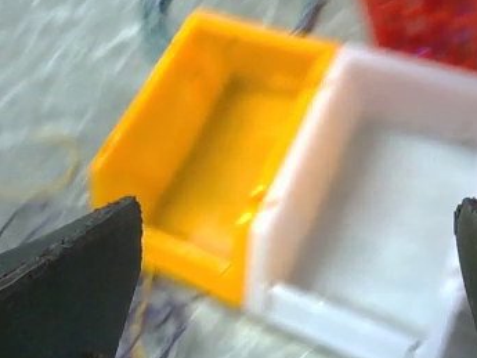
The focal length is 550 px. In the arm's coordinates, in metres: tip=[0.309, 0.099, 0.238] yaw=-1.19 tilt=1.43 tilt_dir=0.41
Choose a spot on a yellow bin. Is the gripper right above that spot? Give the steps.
Yellow bin: at (198, 147)
Where the gripper would land: (367, 351)
Error right in the picture ≈ -0.130 m
Error up in the picture ≈ 0.163 m
Picture right, in the arm's axes = (cos(yaw), sin(yaw)) = (cos(-1.19), sin(-1.19)) = (0.372, -0.928)
Picture up, in the arm's axes = (-sin(yaw), cos(yaw)) = (0.928, 0.372)
Move = error right · picture right + error up · picture up = -0.130 · (0.372, -0.928) + 0.163 · (0.928, 0.372) = (0.103, 0.181) m
Goal = tip + move = (0.309, 0.099) + (0.103, 0.181) = (0.412, 0.280) m
Distance to move = √(0.103² + 0.181²) = 0.208 m
Lined up (within 0.02 m)? 0.208 ≥ 0.02, so no
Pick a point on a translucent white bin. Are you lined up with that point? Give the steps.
Translucent white bin: at (404, 136)
Where the gripper would land: (367, 351)
Error right in the picture ≈ 0.032 m
Error up in the picture ≈ 0.160 m
Picture right, in the arm's axes = (cos(yaw), sin(yaw)) = (cos(-1.19), sin(-1.19)) = (0.372, -0.928)
Picture up, in the arm's axes = (-sin(yaw), cos(yaw)) = (0.928, 0.372)
Move = error right · picture right + error up · picture up = 0.032 · (0.372, -0.928) + 0.160 · (0.928, 0.372) = (0.160, 0.030) m
Goal = tip + move = (0.309, 0.099) + (0.160, 0.030) = (0.469, 0.129) m
Distance to move = √(0.160² + 0.030²) = 0.163 m
Lined up (within 0.02 m)? 0.163 ≥ 0.02, so no
